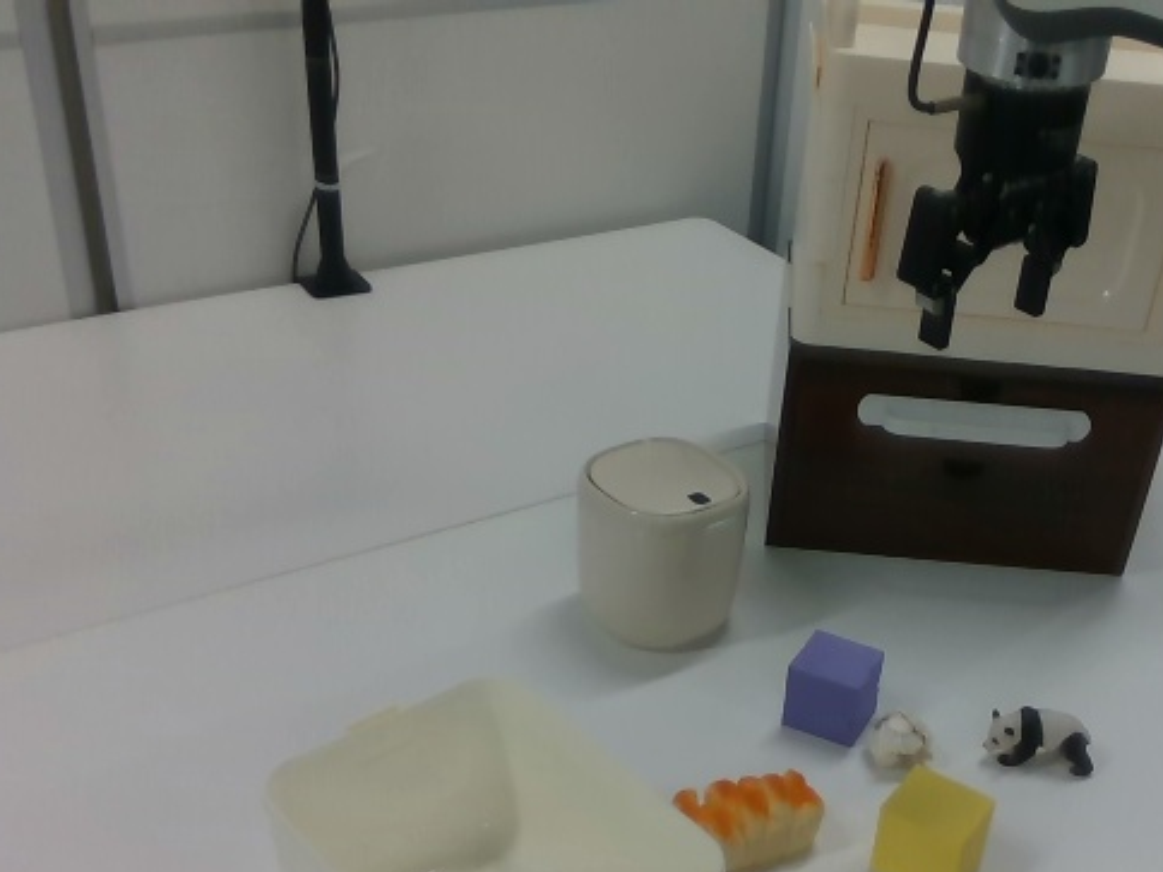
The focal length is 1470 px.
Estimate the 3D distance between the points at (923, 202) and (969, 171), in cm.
3.5
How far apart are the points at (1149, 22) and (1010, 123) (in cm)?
19.0
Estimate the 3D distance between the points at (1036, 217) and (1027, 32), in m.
0.21
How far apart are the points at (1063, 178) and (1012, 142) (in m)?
0.09
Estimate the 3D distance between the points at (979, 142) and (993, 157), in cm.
1.3
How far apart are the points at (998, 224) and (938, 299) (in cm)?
5.8
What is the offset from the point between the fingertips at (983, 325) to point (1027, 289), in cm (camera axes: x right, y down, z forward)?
3.2, -2.8, 1.8
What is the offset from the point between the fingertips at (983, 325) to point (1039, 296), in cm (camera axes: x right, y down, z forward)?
3.9, -2.1, 1.2
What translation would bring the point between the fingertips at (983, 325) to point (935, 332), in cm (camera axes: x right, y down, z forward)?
-3.7, 1.1, -4.0
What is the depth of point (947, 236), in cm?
88.9
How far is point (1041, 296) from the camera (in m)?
0.99
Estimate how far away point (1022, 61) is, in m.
0.83
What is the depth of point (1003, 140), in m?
0.87
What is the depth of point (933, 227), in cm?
88.6
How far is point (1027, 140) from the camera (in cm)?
86.6
